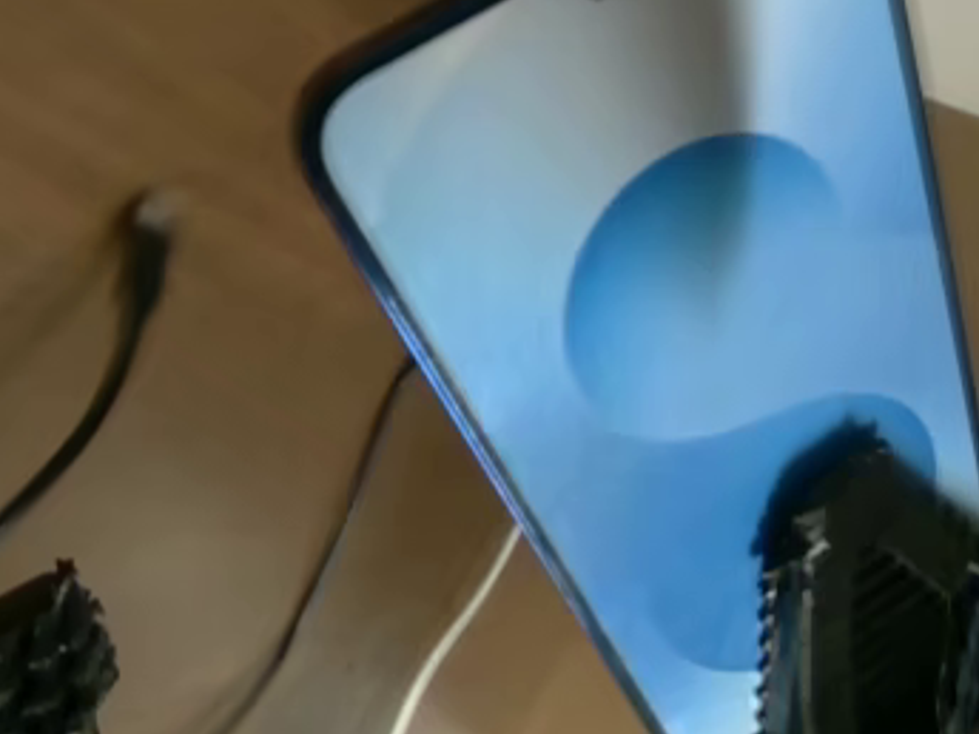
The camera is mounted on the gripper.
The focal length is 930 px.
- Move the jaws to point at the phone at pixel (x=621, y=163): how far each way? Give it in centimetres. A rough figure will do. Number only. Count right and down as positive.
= 1, -4
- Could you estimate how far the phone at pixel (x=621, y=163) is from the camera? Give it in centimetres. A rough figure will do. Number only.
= 11
